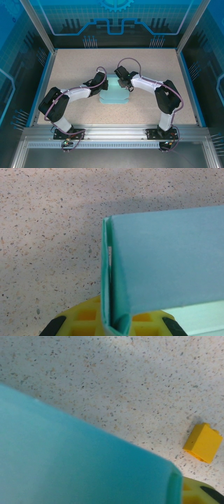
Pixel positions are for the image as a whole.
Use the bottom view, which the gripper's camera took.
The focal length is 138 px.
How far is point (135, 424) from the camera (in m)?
0.164
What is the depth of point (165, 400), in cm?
17.3
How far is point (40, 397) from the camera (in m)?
0.145
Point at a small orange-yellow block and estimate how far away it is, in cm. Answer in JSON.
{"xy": [203, 442], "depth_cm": 16.3}
